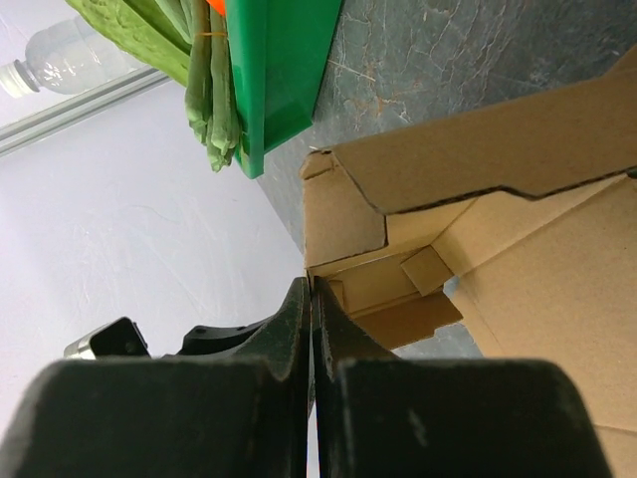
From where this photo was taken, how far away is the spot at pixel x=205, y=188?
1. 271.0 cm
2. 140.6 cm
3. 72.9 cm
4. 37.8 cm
3
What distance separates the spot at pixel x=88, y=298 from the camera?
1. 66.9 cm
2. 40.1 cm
1
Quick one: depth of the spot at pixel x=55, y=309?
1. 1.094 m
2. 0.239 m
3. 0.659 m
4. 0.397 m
3
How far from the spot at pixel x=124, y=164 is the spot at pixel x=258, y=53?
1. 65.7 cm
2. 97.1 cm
1
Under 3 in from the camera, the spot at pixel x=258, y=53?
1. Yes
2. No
2
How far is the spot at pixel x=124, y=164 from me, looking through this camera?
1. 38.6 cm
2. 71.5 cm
2
